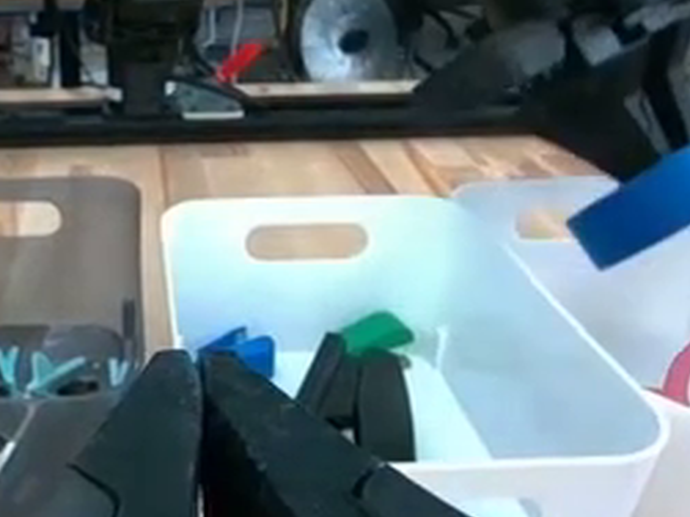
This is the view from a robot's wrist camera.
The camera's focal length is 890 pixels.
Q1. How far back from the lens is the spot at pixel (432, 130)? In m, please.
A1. Roughly 0.802 m

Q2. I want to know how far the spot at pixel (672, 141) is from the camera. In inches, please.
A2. Roughly 16.1 in

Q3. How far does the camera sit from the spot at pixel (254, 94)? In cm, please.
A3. Roughly 81.4 cm

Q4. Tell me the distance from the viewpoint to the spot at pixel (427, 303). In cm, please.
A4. Roughly 44.3 cm

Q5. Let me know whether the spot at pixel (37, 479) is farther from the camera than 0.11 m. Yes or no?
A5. Yes

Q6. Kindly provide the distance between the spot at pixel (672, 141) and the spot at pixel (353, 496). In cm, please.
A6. Roughly 36.6 cm

